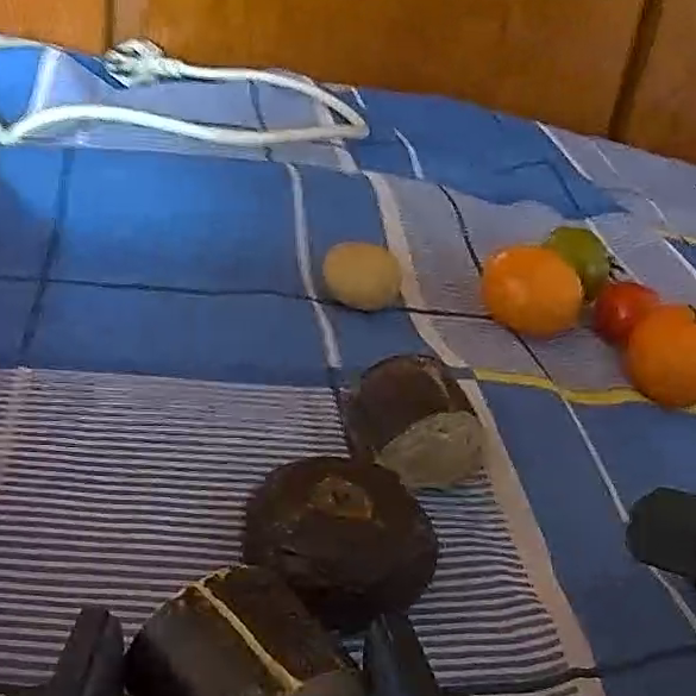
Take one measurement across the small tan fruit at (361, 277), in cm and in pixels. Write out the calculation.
Real size ~ 2.9 cm
Endpoints: (321, 277), (402, 277)
Apparent size = 402 - 321 = 81 px
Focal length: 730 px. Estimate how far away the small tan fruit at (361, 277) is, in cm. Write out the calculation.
Depth = focal length * real size / apparent size = 730 * 2.9 / 81 = 26.1 cm
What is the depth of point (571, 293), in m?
0.249
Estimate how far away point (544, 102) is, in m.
0.480
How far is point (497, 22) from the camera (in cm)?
43.7
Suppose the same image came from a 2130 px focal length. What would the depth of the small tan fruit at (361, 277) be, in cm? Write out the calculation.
Depth = focal length * real size / apparent size = 2130 * 2.9 / 81 = 76.3 cm
